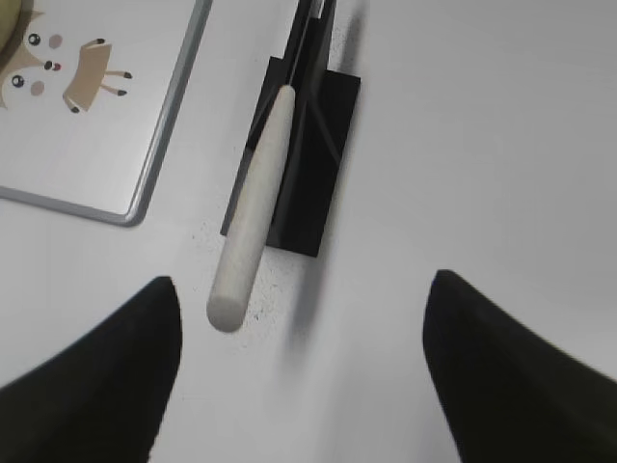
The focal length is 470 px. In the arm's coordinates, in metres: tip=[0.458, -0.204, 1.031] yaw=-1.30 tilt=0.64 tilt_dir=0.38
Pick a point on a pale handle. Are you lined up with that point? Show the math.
Pale handle: pixel (234, 280)
Going straight down, the gripper lands at: (328, 313)
Error right in the picture: about -0.040 m
Error up in the picture: about 0.016 m
Picture right, in the arm's axes = (cos(yaw), sin(yaw)) = (cos(-1.30), sin(-1.30)) = (0.267, -0.964)
Picture up, in the arm's axes = (-sin(yaw), cos(yaw)) = (0.964, 0.267)
Move = error right * picture right + error up * picture up = -0.040 * (0.267, -0.964) + 0.016 * (0.964, 0.267) = (0.005, 0.043) m
Goal = tip + move = (0.458, -0.204) + (0.005, 0.043) = (0.463, -0.161) m
Length of the move = sqrt(0.005^2 + 0.043^2) = 0.043 m
Lined up (within 0.02 m)? 0.043 >= 0.02, so no
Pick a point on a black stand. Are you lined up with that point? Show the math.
Black stand: pixel (318, 177)
Going straight down, the gripper lands at: (328, 313)
Error right in the picture: about -0.005 m
Error up in the picture: about 0.107 m
Picture right, in the arm's axes = (cos(yaw), sin(yaw)) = (cos(-1.30), sin(-1.30)) = (0.267, -0.964)
Picture up, in the arm's axes = (-sin(yaw), cos(yaw)) = (0.964, 0.267)
Move = error right * picture right + error up * picture up = -0.005 * (0.267, -0.964) + 0.107 * (0.964, 0.267) = (0.102, 0.033) m
Goal = tip + move = (0.458, -0.204) + (0.102, 0.033) = (0.560, -0.171) m
Length of the move = sqrt(0.102^2 + 0.033^2) = 0.107 m
Lined up (within 0.02 m)? 0.107 >= 0.02, so no
